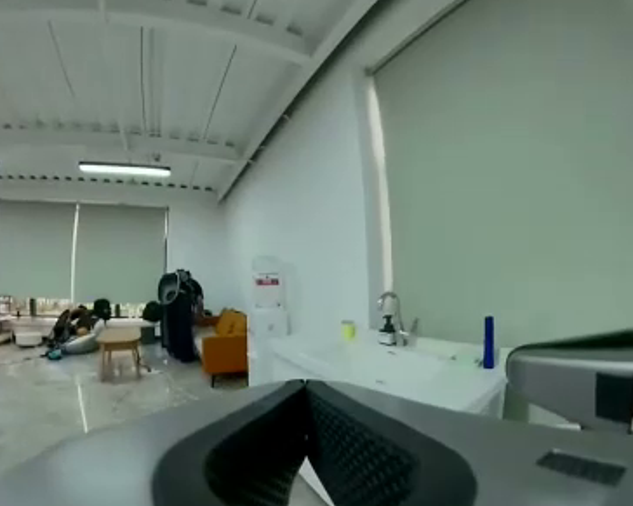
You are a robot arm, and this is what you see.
The surface at <73, 164> is how far from the camera, in m? No need to be exact.
3.0
Say how far the surface at <195, 211> is from the surface at <73, 164>. (in m) No need to be exact.
2.4
Depth of the surface at <134, 94> from the viewer, in m? No need to be exact.
2.1
Along the viewing direction, how far away is the surface at <195, 211>, in m? No need to be exact.
5.0
